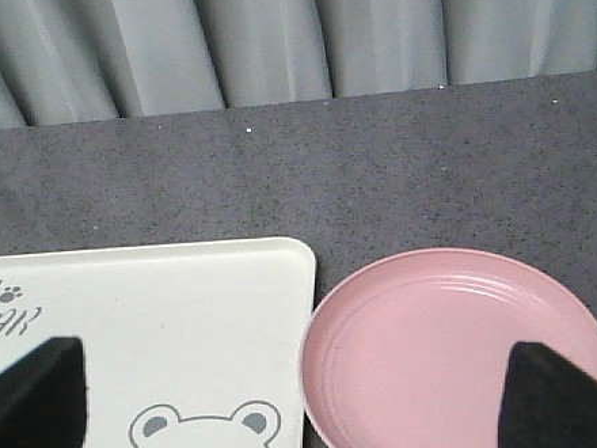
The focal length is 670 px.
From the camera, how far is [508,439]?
12.1cm

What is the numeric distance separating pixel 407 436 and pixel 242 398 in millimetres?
116

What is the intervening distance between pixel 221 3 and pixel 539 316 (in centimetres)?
46.2

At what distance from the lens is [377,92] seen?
76.2 cm

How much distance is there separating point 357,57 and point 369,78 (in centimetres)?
2.8

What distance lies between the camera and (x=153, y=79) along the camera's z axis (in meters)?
0.768

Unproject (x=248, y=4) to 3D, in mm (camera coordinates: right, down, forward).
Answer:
(-53, -233, 715)

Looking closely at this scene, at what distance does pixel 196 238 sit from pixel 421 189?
8.28 inches

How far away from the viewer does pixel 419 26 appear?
27.57 inches

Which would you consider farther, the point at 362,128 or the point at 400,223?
the point at 362,128

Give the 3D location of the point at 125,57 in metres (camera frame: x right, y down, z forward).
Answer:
(-0.196, -0.189, 0.764)

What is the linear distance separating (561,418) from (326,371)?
14.52 inches

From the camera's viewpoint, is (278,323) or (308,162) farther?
(308,162)

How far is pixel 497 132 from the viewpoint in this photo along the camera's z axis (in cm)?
66.6

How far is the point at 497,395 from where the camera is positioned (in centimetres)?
43.2

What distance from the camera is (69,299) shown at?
56.9 cm

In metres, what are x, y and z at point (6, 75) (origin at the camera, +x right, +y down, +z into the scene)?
(-0.345, -0.176, 0.798)

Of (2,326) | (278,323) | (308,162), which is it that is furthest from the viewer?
(308,162)

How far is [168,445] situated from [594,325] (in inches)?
11.38

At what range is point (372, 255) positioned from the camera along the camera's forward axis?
1.828 ft

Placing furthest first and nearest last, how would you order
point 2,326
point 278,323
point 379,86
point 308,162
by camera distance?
point 379,86, point 308,162, point 2,326, point 278,323

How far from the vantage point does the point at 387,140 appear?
0.685 m

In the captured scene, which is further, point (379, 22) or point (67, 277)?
point (379, 22)
